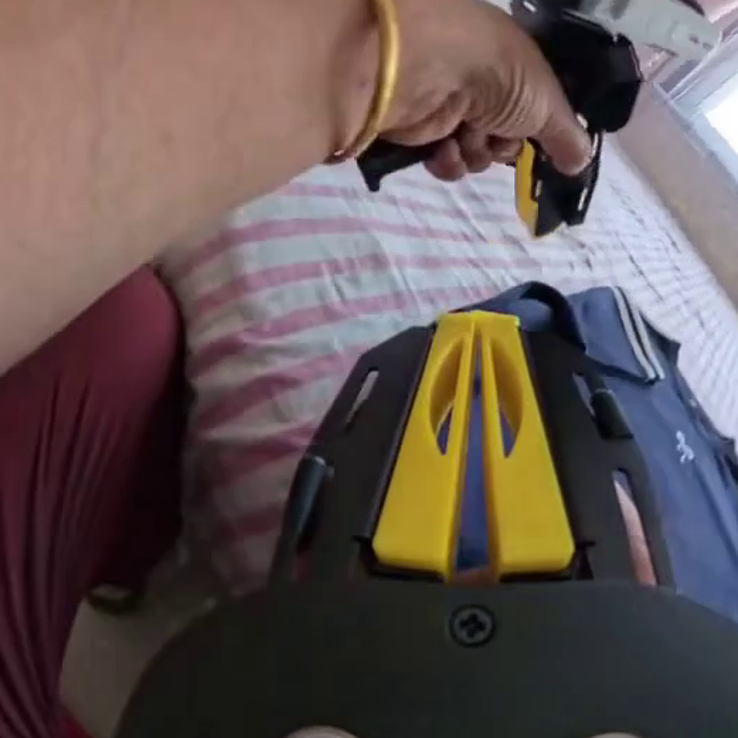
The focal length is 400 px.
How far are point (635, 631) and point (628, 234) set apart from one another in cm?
127.4

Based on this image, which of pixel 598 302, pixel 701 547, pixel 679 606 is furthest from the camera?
pixel 598 302

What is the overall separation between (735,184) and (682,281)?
1436 millimetres

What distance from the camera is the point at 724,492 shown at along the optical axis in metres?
0.490

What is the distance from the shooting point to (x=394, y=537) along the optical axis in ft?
0.220

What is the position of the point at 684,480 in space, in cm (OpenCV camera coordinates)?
(44.5, 18.2, 44.6)

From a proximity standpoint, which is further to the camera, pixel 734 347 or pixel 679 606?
pixel 734 347

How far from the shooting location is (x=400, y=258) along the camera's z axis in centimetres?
39.2

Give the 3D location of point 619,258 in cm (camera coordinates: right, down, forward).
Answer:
(61.9, -27.1, 82.5)

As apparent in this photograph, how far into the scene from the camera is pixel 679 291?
98.8cm

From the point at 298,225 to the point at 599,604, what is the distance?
1.177ft

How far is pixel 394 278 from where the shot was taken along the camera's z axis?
374mm

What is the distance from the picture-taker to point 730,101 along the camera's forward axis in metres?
1.590

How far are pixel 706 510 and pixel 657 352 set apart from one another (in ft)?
1.031

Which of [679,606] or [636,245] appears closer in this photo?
[679,606]

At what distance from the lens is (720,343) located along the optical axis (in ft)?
3.166

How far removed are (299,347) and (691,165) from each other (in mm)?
2818

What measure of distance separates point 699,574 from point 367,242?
587 mm

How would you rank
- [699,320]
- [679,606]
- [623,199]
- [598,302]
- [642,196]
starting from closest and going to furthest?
[679,606] → [598,302] → [699,320] → [623,199] → [642,196]

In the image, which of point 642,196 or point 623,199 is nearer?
point 623,199

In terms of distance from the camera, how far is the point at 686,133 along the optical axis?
1.717m

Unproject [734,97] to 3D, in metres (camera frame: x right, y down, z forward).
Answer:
(2.525, -1.952, 1.557)

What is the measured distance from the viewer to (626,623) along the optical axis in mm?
41
